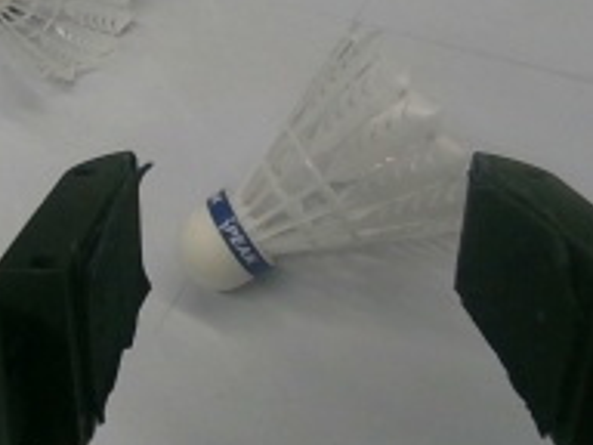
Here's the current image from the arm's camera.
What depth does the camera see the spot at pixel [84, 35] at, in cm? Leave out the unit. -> 26.3
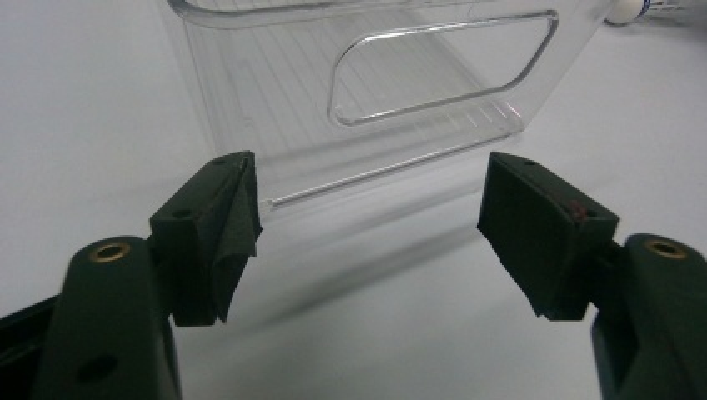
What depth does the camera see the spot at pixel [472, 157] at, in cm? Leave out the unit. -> 17.6
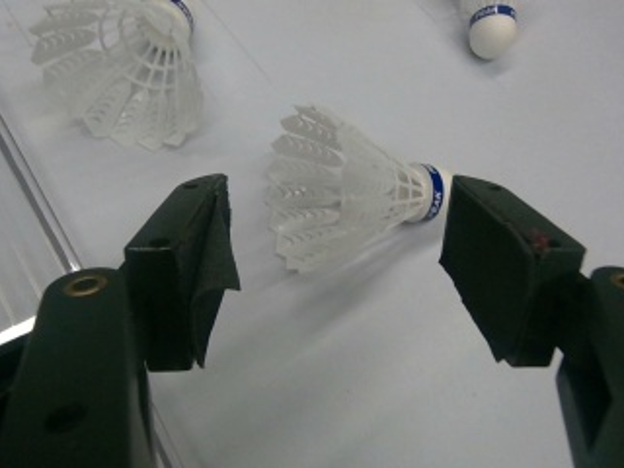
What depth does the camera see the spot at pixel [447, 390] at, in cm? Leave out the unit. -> 16.7
